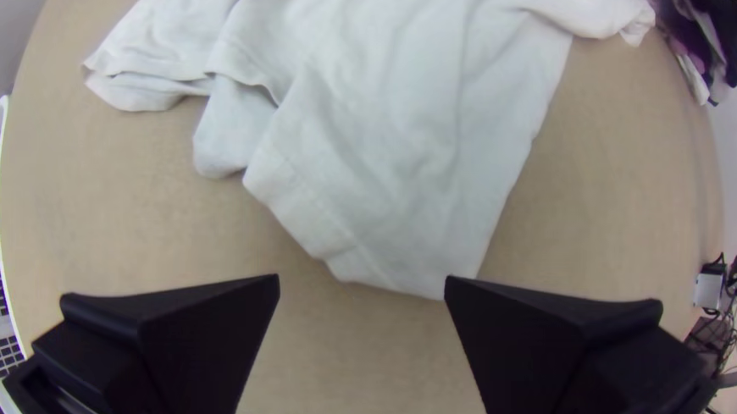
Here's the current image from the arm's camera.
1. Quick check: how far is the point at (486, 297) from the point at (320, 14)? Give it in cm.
approximately 18.8 cm
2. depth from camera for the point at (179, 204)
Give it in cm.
approximately 14.5 cm
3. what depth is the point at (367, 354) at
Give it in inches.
approximately 6.0 in
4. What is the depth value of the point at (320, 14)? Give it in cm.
approximately 16.3 cm
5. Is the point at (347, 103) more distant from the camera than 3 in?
yes
